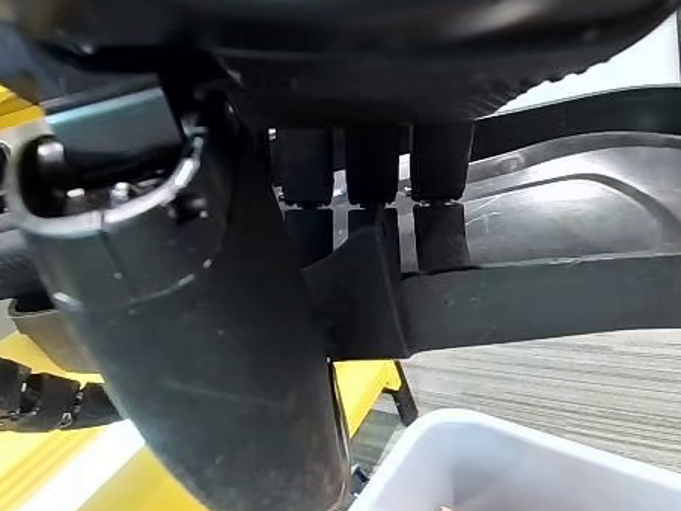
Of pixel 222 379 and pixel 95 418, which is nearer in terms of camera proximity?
pixel 222 379

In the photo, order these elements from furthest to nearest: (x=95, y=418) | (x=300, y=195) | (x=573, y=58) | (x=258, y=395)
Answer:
(x=95, y=418) > (x=300, y=195) > (x=258, y=395) > (x=573, y=58)

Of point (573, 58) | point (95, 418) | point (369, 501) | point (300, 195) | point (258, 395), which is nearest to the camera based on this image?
point (573, 58)

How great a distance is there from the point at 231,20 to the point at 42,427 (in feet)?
0.871

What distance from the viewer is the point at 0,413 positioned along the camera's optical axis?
0.222 metres

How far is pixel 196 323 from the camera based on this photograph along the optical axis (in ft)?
0.218

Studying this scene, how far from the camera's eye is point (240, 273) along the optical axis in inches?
2.65

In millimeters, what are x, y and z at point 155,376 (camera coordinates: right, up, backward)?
(-29, -18, -70)

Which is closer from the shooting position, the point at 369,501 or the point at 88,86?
the point at 88,86

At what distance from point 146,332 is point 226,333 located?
11mm

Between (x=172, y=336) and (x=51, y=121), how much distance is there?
1.33 inches

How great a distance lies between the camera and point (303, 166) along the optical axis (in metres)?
0.118

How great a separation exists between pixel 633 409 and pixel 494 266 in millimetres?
1059

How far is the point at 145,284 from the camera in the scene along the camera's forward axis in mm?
61

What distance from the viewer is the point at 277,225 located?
0.074 m

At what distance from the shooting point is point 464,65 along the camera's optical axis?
5.4cm

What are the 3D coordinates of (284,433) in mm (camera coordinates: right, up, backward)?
(-10, -32, -84)

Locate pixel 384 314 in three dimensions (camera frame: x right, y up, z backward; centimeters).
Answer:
(1.0, -1.3, -10.4)

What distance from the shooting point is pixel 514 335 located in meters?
0.116

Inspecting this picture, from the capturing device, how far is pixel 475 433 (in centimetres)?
46.4

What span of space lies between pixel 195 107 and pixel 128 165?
0.49 inches

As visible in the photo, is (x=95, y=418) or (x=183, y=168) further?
(x=95, y=418)
